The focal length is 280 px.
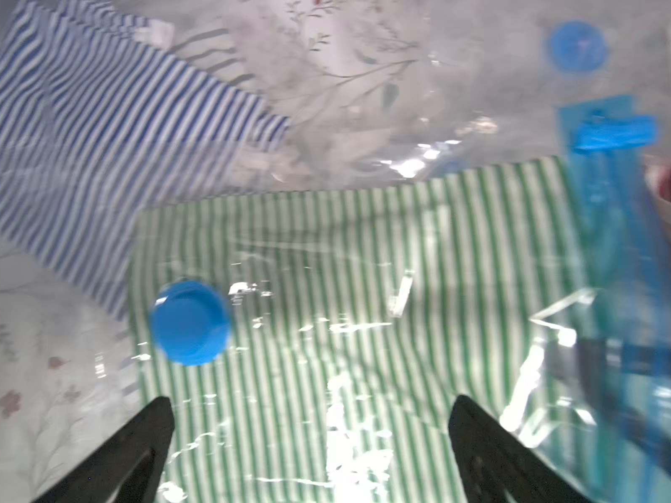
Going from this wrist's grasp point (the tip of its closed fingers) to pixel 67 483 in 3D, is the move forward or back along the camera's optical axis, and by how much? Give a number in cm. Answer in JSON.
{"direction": "back", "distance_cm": 3.9}

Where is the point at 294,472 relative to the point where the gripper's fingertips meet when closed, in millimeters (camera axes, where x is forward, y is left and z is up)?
(90, 19, -87)

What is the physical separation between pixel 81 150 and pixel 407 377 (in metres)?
0.31

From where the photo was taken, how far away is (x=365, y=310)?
183 millimetres

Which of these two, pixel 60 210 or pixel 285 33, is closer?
pixel 60 210

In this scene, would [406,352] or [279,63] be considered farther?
[279,63]

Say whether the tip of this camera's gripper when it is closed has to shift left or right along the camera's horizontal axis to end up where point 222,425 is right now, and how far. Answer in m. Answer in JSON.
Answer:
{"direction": "left", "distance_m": 0.070}

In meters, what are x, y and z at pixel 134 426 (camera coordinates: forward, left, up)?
(0.073, 0.056, -0.045)

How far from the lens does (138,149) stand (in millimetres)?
228

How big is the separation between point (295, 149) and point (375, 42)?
0.13m

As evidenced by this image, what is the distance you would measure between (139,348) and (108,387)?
0.115ft

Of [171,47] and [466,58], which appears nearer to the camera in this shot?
[171,47]

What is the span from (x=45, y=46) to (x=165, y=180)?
0.18m

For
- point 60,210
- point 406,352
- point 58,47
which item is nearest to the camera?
point 406,352

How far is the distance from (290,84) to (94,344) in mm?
264

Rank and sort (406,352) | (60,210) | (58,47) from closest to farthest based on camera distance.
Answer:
(406,352) < (60,210) < (58,47)

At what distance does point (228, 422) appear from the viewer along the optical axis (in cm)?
18.8

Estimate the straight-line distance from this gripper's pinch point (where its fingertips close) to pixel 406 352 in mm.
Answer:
99

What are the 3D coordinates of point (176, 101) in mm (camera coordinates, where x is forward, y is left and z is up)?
(239, 143, 126)

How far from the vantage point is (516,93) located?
11.21 inches

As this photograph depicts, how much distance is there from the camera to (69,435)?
0.19 metres

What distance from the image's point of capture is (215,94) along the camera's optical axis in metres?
0.25

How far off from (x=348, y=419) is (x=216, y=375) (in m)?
0.10

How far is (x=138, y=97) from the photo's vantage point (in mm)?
237

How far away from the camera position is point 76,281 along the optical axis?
207 mm

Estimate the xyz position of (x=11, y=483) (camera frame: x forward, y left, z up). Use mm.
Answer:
(179, 231, -155)

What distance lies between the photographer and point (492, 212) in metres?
0.17
